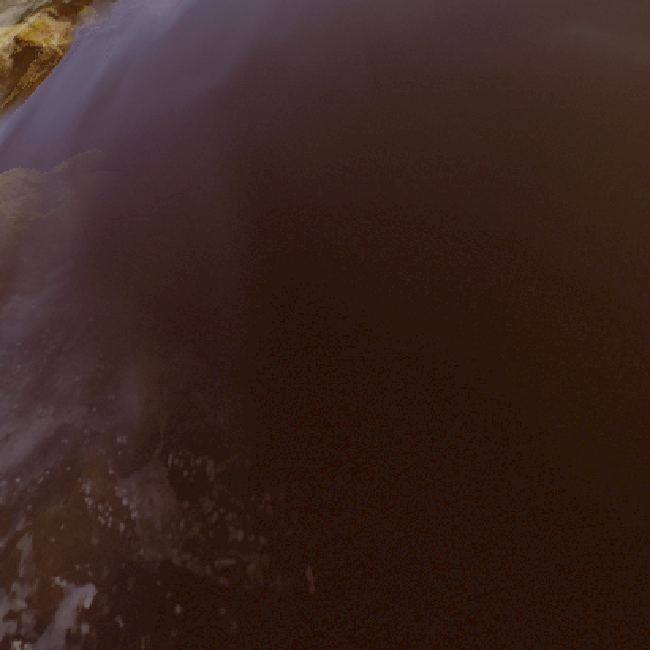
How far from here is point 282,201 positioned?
316cm

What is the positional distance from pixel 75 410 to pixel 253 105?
2616mm

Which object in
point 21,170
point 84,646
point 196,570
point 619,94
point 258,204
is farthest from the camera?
point 21,170

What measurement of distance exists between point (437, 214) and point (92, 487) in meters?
2.06

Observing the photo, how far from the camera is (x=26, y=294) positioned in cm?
317

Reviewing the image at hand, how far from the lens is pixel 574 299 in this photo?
7.03ft

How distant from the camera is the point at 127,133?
4.49m

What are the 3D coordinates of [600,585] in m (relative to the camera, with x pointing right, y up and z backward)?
(0.84, -0.80, -1.66)

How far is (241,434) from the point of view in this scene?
2419 millimetres

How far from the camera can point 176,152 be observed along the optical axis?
398cm

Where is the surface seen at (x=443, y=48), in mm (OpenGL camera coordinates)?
(769, 1824, -3312)

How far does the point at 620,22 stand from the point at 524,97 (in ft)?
2.15

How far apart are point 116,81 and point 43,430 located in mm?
4202

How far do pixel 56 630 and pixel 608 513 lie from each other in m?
1.98

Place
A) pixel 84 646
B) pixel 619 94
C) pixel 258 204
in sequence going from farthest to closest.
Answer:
pixel 258 204 > pixel 619 94 > pixel 84 646

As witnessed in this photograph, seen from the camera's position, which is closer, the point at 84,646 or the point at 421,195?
the point at 84,646

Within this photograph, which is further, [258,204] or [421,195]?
[258,204]

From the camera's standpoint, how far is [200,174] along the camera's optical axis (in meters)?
3.68

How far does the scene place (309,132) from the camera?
342 centimetres

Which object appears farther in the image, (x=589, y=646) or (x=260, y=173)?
(x=260, y=173)

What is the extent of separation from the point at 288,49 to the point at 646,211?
309cm

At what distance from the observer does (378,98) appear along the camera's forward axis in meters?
3.31

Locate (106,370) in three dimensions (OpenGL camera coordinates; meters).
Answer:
(-1.33, -0.27, -3.00)
